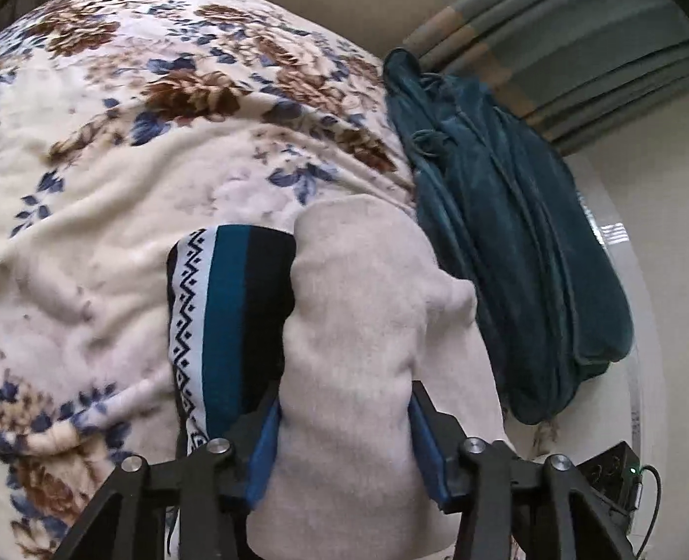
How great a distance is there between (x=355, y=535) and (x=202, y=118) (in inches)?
16.49

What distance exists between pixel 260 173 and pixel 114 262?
0.203 m

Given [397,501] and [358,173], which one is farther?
[358,173]

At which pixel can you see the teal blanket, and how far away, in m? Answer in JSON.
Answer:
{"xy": [512, 249], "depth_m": 0.462}

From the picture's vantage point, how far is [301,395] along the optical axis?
0.279 feet

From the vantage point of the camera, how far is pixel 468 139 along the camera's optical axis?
22.04 inches

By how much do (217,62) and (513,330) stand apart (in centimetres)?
65.7

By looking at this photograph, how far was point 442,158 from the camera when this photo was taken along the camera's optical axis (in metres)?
0.559

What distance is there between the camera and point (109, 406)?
0.521 feet

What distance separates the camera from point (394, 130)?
0.605m

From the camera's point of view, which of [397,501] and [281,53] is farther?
[281,53]

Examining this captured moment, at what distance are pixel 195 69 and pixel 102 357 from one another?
0.421 metres

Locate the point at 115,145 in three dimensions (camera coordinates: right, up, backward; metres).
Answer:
(-0.243, 0.151, -0.230)

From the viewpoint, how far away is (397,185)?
52.9 centimetres

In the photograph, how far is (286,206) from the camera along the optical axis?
34.6 centimetres

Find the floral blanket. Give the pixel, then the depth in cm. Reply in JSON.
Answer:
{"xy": [93, 220], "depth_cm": 19.6}

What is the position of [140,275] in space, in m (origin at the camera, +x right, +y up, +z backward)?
(-0.173, 0.007, -0.214)

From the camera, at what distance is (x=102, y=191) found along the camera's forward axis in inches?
8.14

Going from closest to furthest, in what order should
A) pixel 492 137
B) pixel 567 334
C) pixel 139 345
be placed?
pixel 139 345, pixel 567 334, pixel 492 137
